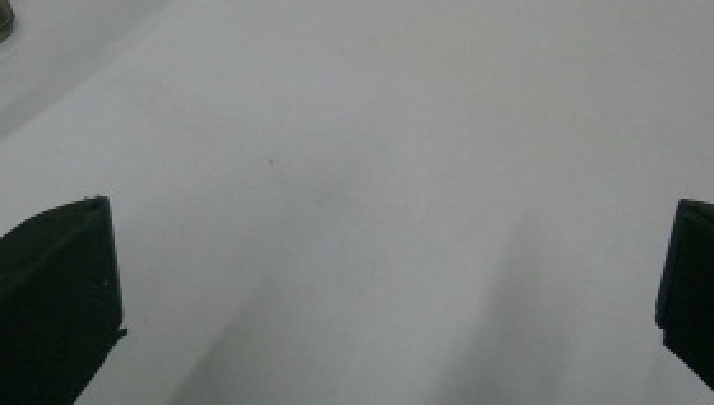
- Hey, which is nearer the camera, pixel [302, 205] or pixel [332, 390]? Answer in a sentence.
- Pixel [302, 205] and pixel [332, 390] differ in depth, and the closer of them is pixel [332, 390].
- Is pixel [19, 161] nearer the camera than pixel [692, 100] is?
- Yes.
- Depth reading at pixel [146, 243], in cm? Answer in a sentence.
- In this image, the depth of pixel [146, 243] is roughly 13.4 cm.
